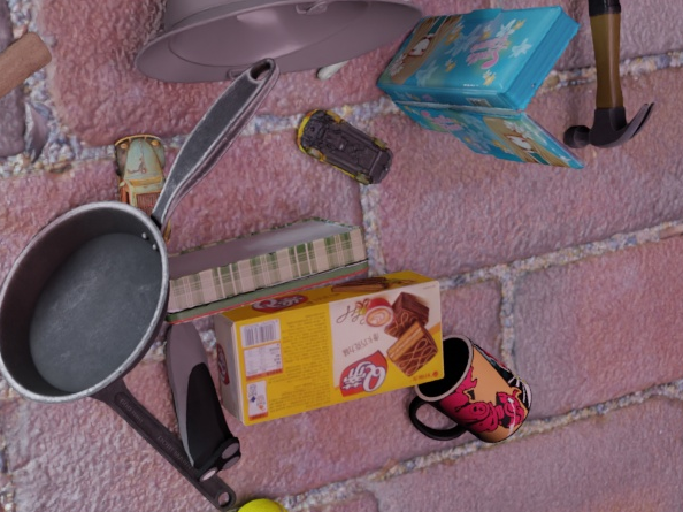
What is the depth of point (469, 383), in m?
1.11
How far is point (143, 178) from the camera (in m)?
0.96
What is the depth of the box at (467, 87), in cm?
99.4
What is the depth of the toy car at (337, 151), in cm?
105.7
